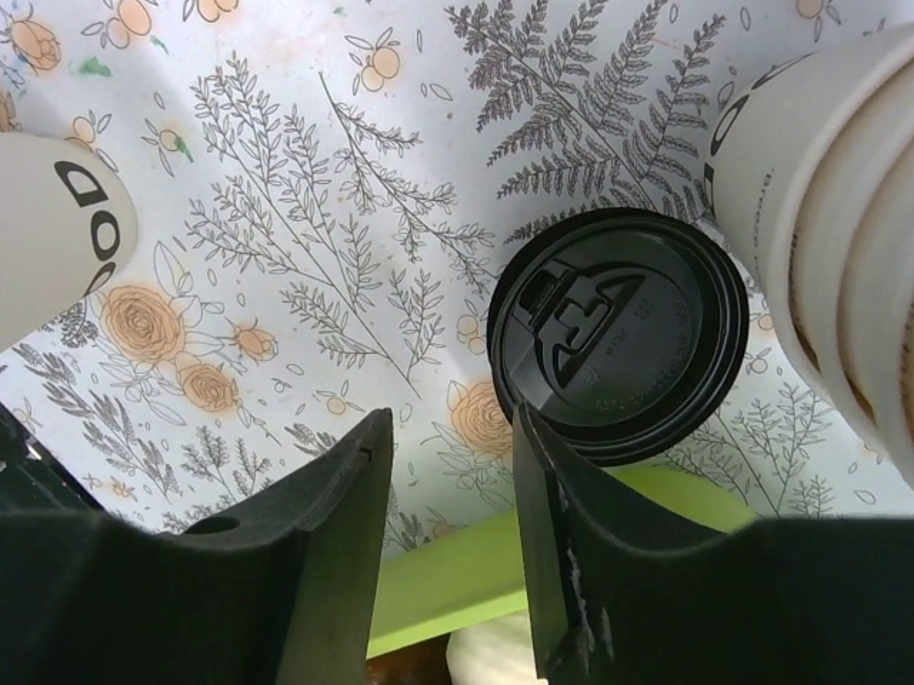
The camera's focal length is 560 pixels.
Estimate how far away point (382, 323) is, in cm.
24.5
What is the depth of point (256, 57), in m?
0.204
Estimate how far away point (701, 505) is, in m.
0.214
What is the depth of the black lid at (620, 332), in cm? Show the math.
Physical span ≈ 9.2 cm
Edges: (505, 272), (729, 389)
Span in pixels = √((729 − 505)² + (389 − 272)²) = 253 px
Depth = focal length × physical span ÷ span in pixels = 560 × 9.2 ÷ 253 = 20.4 cm
